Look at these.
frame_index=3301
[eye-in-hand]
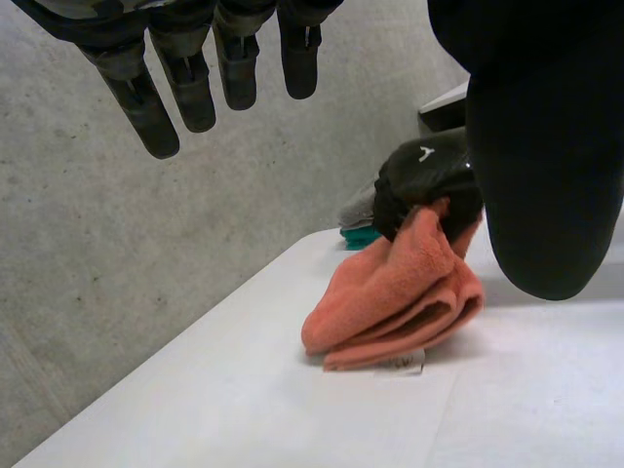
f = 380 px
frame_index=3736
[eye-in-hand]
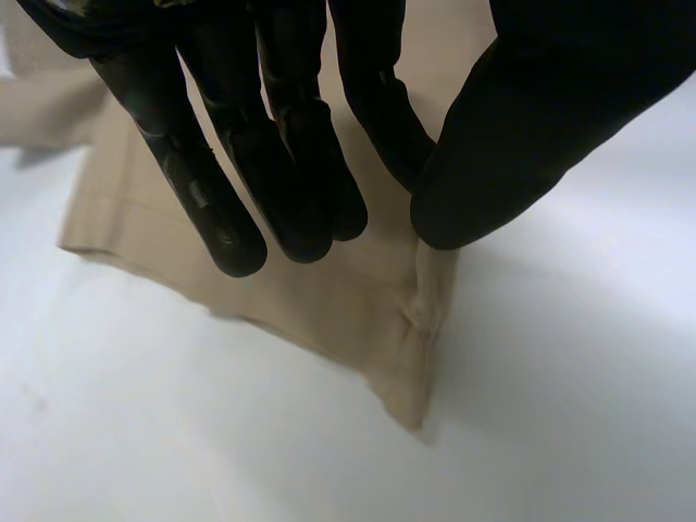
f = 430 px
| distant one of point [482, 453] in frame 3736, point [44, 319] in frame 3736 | point [44, 319] in frame 3736 |
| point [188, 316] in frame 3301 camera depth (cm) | 75 |
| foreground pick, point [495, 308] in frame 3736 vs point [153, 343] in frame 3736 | point [495, 308] in frame 3736 |
